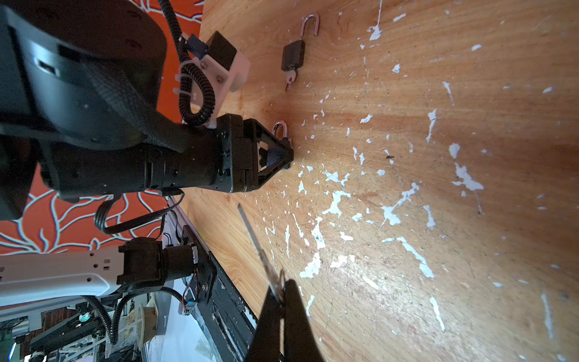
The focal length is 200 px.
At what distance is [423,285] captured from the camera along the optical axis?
0.149 m

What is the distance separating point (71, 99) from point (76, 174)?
2.27 inches

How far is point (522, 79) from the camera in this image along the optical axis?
12.2cm

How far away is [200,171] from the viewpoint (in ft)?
0.593

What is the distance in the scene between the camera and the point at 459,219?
138 mm

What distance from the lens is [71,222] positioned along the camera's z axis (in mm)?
553

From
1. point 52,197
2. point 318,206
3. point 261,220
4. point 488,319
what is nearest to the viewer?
point 488,319

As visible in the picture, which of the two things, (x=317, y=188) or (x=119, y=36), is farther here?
(x=317, y=188)

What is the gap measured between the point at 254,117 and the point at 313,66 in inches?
4.98

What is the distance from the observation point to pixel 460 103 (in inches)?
5.61

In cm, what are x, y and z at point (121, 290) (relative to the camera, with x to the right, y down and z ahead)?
(-27.1, 18.1, 33.9)

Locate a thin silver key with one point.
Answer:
[260, 247]

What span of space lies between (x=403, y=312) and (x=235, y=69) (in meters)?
0.253

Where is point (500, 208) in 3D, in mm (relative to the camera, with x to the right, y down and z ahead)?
(133, 19, 124)

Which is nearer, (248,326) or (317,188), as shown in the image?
(317,188)

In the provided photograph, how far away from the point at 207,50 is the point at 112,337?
40.1 centimetres

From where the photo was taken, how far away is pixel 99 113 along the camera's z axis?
4.03 inches

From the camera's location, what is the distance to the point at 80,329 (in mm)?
1004
